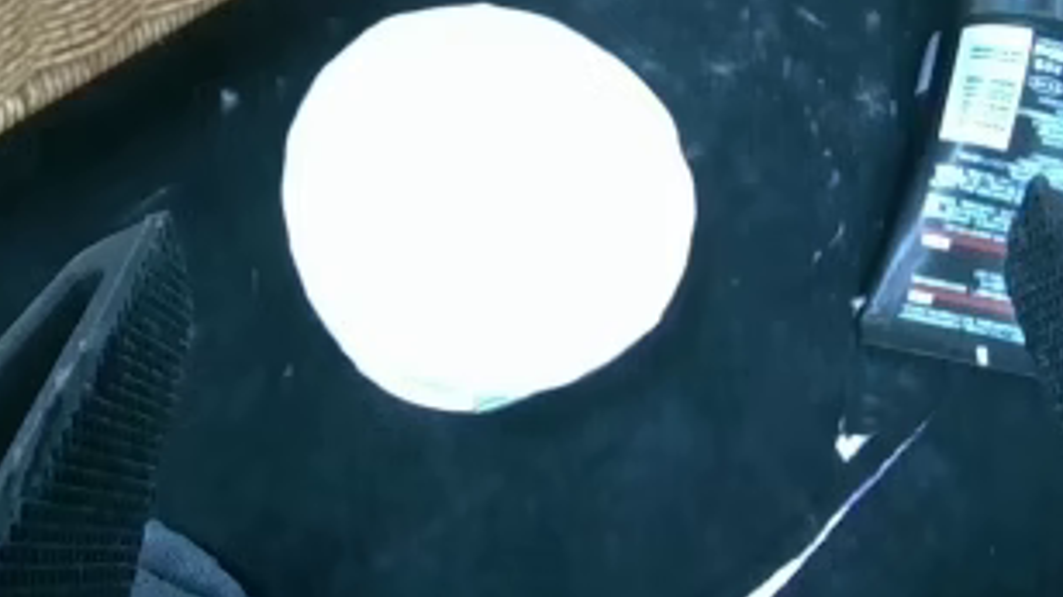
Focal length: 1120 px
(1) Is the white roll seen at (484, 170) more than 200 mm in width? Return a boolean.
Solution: False
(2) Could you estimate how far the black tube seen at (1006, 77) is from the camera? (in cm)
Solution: Roughly 32.5 cm from the viewpoint.
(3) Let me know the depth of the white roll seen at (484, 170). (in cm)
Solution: That's 27.8 cm.
